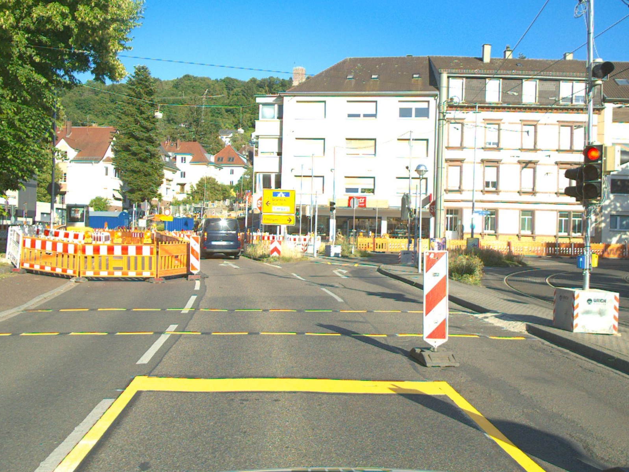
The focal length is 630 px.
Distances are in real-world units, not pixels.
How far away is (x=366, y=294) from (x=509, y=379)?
8516mm

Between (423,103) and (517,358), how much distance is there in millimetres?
45756

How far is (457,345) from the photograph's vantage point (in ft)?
28.2

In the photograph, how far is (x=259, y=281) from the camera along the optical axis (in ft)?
62.3

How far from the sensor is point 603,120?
168ft

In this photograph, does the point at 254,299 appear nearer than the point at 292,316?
No

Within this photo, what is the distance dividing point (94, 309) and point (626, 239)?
49116 mm

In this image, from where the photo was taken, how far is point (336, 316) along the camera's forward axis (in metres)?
11.3

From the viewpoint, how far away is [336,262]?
96.7ft

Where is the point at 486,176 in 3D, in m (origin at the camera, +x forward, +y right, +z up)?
(51.54, 13.91, 4.62)

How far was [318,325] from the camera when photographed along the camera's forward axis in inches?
401

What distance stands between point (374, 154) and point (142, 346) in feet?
148

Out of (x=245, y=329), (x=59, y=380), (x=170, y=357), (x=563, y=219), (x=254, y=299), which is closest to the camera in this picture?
(x=59, y=380)

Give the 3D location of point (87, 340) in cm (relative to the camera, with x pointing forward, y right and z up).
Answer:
(859, -307, -136)

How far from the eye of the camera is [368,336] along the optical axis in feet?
30.1

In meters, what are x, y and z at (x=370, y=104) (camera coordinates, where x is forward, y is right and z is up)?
(52.21, 4.64, 10.31)

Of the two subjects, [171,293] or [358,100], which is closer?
[171,293]

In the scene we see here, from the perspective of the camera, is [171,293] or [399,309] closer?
[399,309]

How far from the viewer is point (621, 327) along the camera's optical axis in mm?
10776

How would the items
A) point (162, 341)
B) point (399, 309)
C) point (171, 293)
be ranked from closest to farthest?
1. point (162, 341)
2. point (399, 309)
3. point (171, 293)

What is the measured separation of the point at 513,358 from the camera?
780cm

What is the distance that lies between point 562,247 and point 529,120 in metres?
11.5

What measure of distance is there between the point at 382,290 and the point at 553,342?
7.16m
